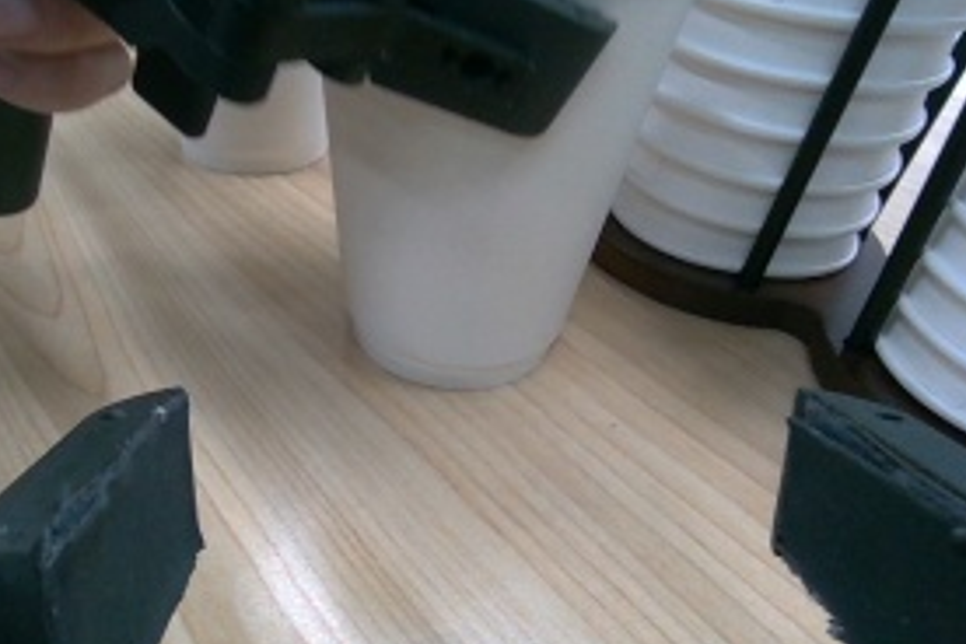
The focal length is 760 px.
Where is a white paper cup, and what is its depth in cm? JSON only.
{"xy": [474, 204], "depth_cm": 16.6}
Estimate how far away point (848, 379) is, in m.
0.209
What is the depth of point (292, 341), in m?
0.219
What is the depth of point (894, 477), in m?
0.075
